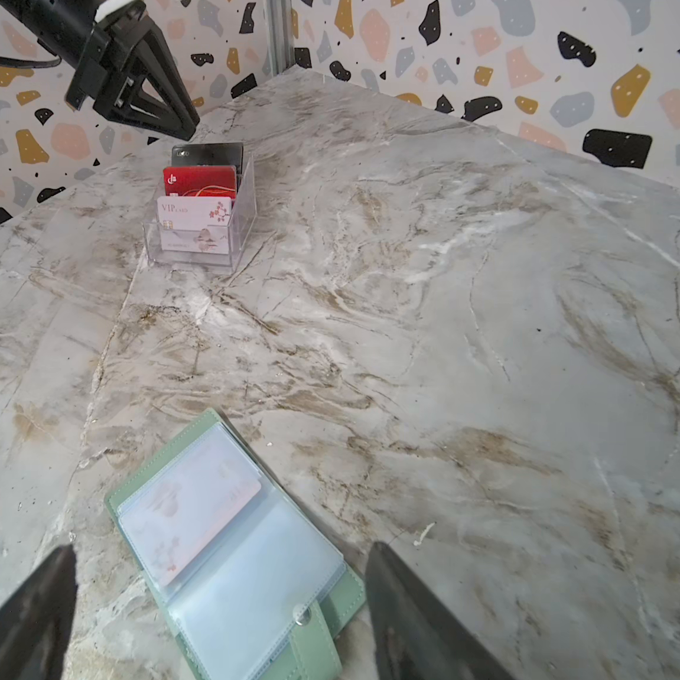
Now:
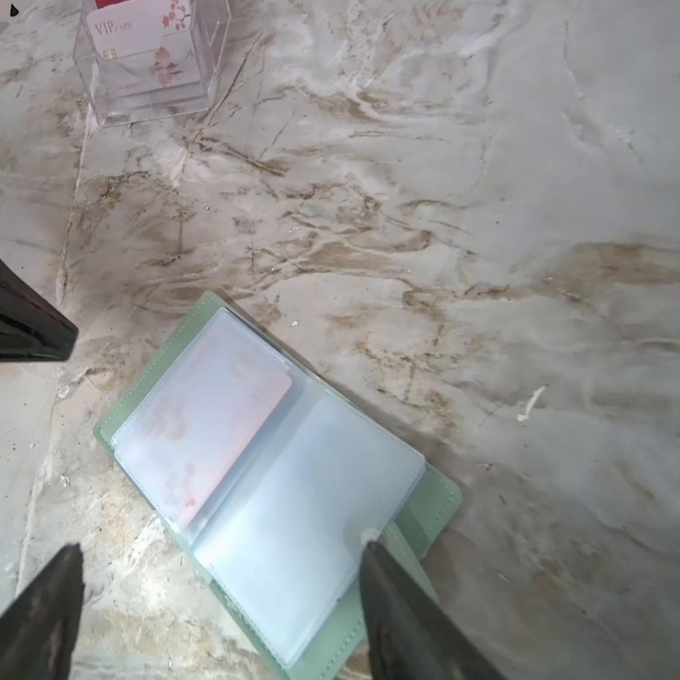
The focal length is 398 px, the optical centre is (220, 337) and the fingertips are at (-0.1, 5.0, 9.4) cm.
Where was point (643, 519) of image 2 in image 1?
[487, 630]
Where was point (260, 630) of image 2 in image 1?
[210, 679]
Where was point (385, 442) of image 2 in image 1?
[322, 545]
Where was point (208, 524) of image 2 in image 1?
[182, 588]
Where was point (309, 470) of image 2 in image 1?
[264, 556]
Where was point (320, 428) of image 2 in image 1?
[276, 526]
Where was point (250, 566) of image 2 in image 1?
[210, 625]
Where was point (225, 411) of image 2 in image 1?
[209, 501]
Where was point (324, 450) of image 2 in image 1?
[277, 543]
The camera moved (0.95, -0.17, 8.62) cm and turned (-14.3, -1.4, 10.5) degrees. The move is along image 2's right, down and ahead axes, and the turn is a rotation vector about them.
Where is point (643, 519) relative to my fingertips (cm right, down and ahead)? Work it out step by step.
In image 1: (487, 630)
Lens distortion: small
Without the rotation = (487, 630) rotated by (14.3, 1.4, -10.5) degrees = (504, 456)
Disparity in x = 504 - 643 = -139 px
Pixels from centre = 504 - 220 = 284 px
Depth = (focal length * move right - pixels from centre * move ahead) / disparity = (398 * 0.95 - 284 * 8.62) / (-139) = (378.1 - 2448.08) / (-139) = -2069.98 / (-139) = 14.9 cm
Right of the camera: about 15.9 cm
Down from the camera: about 6.4 cm
From the fingertips = (right, down, depth) - fingertips = (15.9, 6.4, 14.9) - (-0.1, 5.0, 9.4) = (16.0, 1.4, 5.5) cm
Is that point where the fingertips would close? no
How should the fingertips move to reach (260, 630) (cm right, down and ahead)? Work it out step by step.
In image 1: (210, 679)
Lens distortion: small
Without the rotation = (210, 679) rotated by (14.3, 1.4, -10.5) degrees = (265, 531)
Disparity in y = 531 - 630 = -99 px
Pixels from centre = 531 - 337 = 194 px
Depth = (focal length * move down - pixels from centre * move ahead) / disparity = (398 * (-0.17) - 194 * 8.62) / (-99) = (-67.66 - 1672.28) / (-99) = -1739.94 / (-99) = 17.6 cm
Right of the camera: about 1.8 cm
Down from the camera: about 12.1 cm
From the fingertips = (right, down, depth) - fingertips = (1.8, 12.1, 17.6) - (-0.1, 5.0, 9.4) = (1.9, 7.1, 8.2) cm
Is that point where the fingertips would close? no
